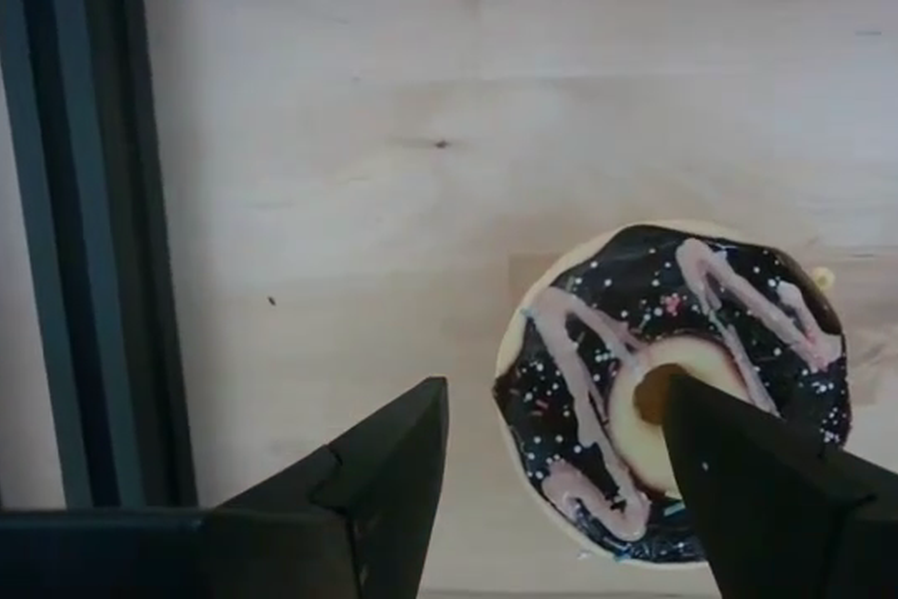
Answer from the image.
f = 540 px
> Which edge of the image, left or right, should be trimmed inward to remove the chocolate-iced donut seen at <667, 391> while keeping the dark frame rail seen at <77, 250>?
Right.
> If this photo were cut into a left photo and a right photo, which one, right or left, would the chocolate-iced donut seen at <667, 391> mostly fit into?
Right.
